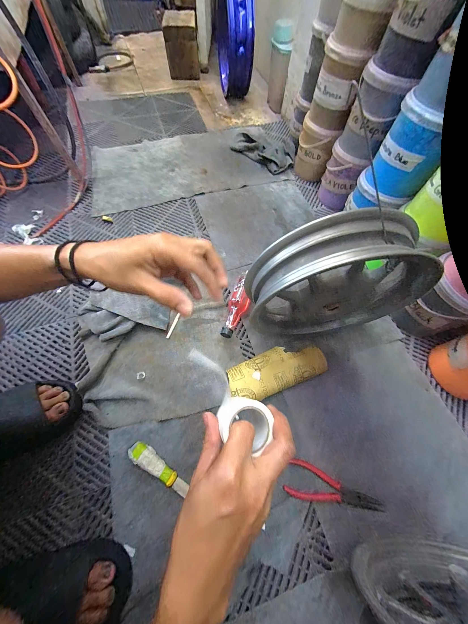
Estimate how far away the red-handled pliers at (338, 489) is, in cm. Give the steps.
Edge pixels: (290, 463), (384, 511)
True span across the view ≈ 20.9 cm
Span in pixels = √((384 − 290)² + (511 − 463)²) = 106 px
Focal length ≈ 210 px
Distance = focal length × true span ÷ span in pixels = 210 × 20.9 ÷ 106 = 41.4 cm
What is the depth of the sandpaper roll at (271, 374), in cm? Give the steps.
Edge pixels: (229, 392), (321, 351)
True span across the view ≈ 23.7 cm
Span in pixels = √((321 − 229)² + (392 − 351)²) = 101 px
Distance = focal length × true span ÷ span in pixels = 210 × 23.7 ÷ 101 = 49.3 cm
